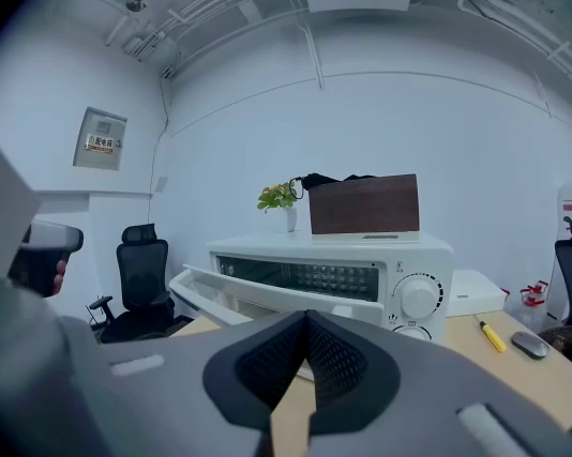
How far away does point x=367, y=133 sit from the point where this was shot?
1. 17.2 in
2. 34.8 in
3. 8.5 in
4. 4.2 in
2.
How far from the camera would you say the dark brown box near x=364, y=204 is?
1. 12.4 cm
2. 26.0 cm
2.
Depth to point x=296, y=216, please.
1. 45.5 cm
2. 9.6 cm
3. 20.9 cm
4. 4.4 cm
1.
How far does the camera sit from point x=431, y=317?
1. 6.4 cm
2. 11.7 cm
2.
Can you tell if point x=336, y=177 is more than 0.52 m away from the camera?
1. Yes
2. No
1.
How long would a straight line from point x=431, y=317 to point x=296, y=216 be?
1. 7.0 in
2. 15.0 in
2.
